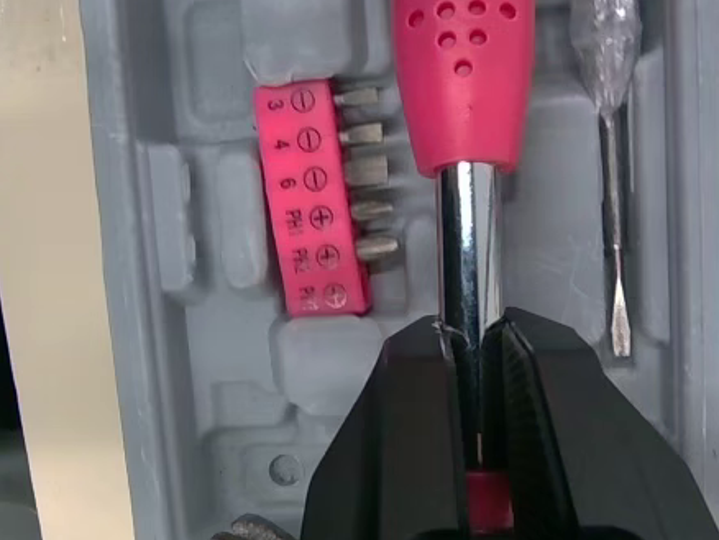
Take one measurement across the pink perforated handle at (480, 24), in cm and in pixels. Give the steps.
Real size ≈ 2.1 cm
Opposite edges: (395, 27), (533, 23)
Size in pixels = √((533 − 395)² + (27 − 23)²) = 138 px
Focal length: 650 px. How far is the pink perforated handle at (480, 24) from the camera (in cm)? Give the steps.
Distance = focal length × real size / size in pixels = 650 × 2.1 / 138 = 9.9 cm
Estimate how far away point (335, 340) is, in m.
0.130
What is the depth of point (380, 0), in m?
0.126
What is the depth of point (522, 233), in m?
0.127
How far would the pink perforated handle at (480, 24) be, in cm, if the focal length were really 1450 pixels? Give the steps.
Distance = focal length × real size / size in pixels = 1450 × 2.1 / 138 = 22.1 cm
